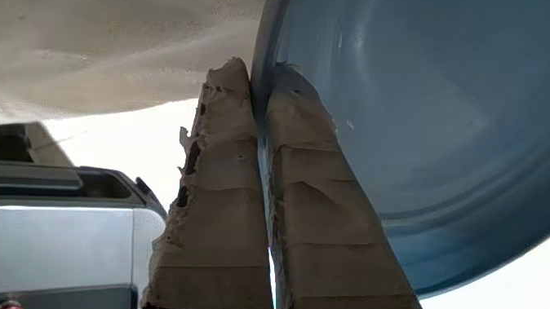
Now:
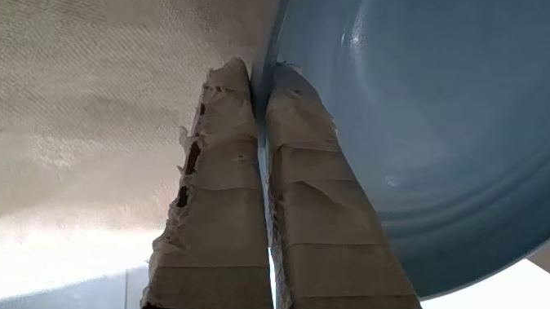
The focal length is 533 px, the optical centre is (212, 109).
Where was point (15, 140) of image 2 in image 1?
[33, 36]
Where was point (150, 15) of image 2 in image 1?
out of view
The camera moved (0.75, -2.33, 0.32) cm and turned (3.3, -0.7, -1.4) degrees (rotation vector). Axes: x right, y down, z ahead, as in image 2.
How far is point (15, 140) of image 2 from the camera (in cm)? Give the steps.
Match in image 1: (33, 36)
Lens distortion: small
With the camera's turn undone = (33, 36) rotated by (-3.3, 0.7, 1.4) degrees = (43, 63)
Shift in y = 63 - 140 = -77 px
Pixels from centre = 63 - 109 = -46 px
Depth = (focal length * move down - pixels from centre * move ahead) / shift = (533 * (-2.33) - (-46) * 0.32) / (-77) = (-1241.89 - (-14.72)) / (-77) = -1227.17 / (-77) = 15.9 cm
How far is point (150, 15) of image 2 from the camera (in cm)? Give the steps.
Match in image 1: out of view, so can't triangulate
Depth by eye ≈ 14.6 cm
